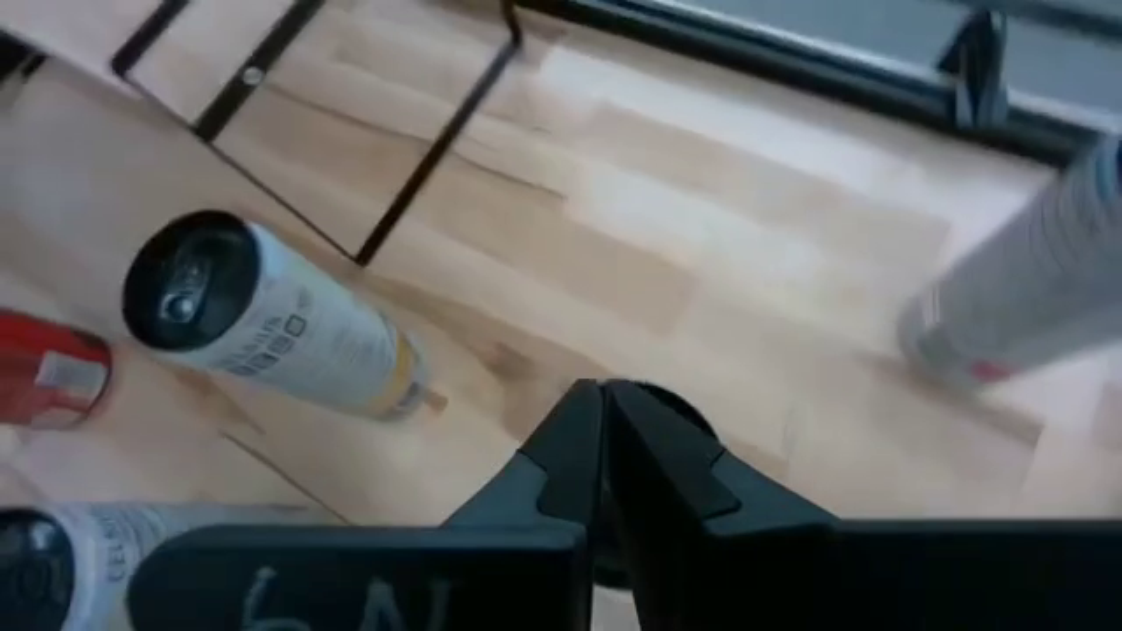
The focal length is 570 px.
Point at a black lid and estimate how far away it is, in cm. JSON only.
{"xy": [197, 263], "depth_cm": 20.2}
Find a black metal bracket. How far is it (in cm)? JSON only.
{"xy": [220, 113], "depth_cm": 24.1}
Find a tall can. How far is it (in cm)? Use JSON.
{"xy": [1022, 305], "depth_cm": 20.5}
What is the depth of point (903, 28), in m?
0.355
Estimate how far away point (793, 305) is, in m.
0.313
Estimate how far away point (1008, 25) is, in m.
0.319
